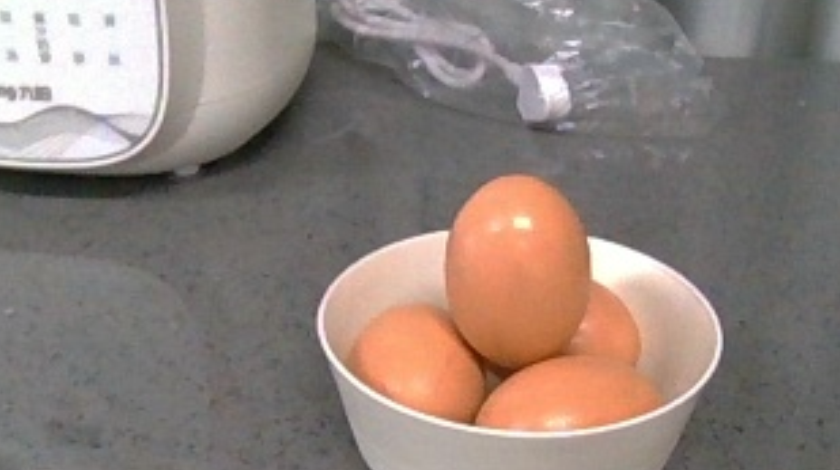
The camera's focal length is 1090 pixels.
Measured end to end, the smooth brown egg located at (555, 395) is approximately 5 cm.
